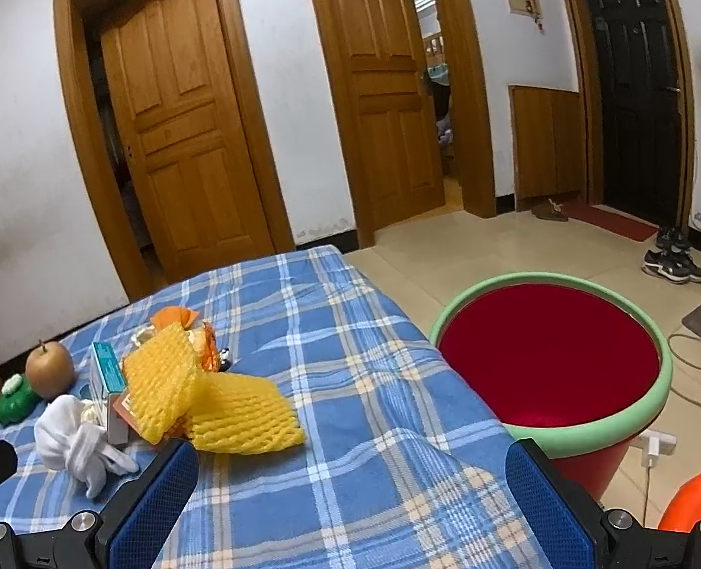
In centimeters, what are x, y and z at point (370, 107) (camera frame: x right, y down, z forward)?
(11.6, -110.3, 207.7)

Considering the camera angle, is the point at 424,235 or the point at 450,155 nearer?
the point at 424,235

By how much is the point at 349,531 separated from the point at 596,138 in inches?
119.23

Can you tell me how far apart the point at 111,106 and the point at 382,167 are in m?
1.84

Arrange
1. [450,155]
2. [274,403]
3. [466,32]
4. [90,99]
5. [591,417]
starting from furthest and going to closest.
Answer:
1. [450,155]
2. [466,32]
3. [90,99]
4. [591,417]
5. [274,403]

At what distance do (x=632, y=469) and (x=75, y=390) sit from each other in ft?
3.49

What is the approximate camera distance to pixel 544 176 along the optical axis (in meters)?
2.29

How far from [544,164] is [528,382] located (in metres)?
2.35

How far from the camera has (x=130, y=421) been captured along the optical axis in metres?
0.20

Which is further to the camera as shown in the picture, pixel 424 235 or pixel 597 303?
pixel 424 235

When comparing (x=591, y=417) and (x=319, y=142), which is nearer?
(x=591, y=417)

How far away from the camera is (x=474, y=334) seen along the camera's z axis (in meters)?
0.40

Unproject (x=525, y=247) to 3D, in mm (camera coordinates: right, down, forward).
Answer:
(929, -219, 1793)

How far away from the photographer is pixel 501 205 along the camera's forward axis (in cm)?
233.3

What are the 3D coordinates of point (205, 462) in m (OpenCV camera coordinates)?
(-0.102, 0.120, 0.217)

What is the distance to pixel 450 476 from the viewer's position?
175mm

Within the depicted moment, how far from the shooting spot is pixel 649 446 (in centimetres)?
57.9

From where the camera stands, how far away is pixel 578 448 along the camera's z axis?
0.19 m

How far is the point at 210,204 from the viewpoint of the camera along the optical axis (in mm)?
2018

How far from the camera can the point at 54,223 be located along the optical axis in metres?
1.44

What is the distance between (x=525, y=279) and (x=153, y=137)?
2.17 meters

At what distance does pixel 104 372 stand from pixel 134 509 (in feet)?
0.72

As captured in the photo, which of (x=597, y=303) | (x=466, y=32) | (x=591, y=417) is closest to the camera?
(x=597, y=303)
